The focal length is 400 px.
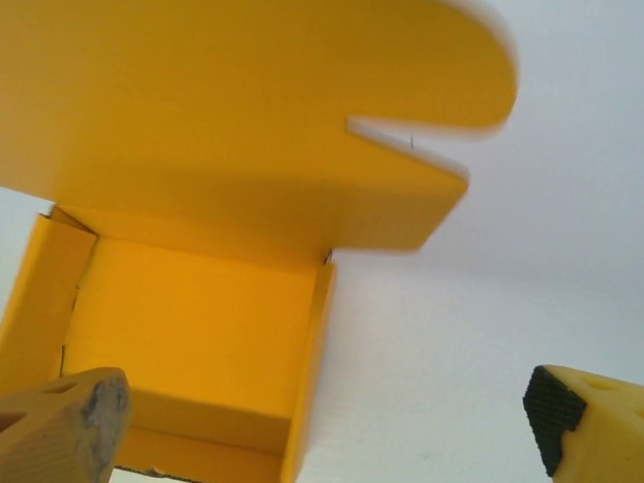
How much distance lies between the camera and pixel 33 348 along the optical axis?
20.3cm

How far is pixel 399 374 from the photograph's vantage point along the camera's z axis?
0.22m

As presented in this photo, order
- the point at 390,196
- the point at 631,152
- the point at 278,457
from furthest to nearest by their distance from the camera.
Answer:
the point at 631,152
the point at 278,457
the point at 390,196

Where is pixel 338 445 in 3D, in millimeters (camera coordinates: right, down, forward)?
(9, 109, 211)

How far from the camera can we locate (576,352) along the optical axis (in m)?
0.22

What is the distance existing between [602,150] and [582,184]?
0.03 m

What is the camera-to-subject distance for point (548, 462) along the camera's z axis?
87mm

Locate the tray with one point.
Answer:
(191,322)

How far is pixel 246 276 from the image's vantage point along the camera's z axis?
0.23 metres

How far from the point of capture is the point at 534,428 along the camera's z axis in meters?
0.09

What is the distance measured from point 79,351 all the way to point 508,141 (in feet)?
0.93

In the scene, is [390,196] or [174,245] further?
[174,245]

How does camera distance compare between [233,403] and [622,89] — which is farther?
[622,89]

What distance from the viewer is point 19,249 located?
0.759 feet

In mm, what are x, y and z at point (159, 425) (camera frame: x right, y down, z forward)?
(-87, 99, 213)

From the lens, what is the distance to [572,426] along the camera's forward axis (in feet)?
0.26

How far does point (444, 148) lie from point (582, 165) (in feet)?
0.29

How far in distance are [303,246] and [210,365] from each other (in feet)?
0.30
